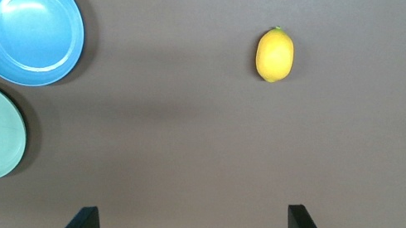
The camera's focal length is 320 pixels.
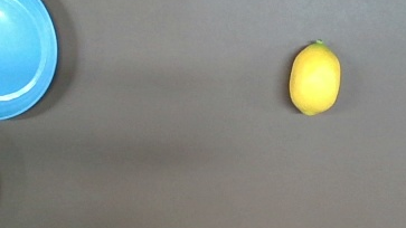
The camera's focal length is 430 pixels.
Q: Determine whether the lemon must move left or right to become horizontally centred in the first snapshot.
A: left
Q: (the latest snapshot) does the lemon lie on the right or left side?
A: right
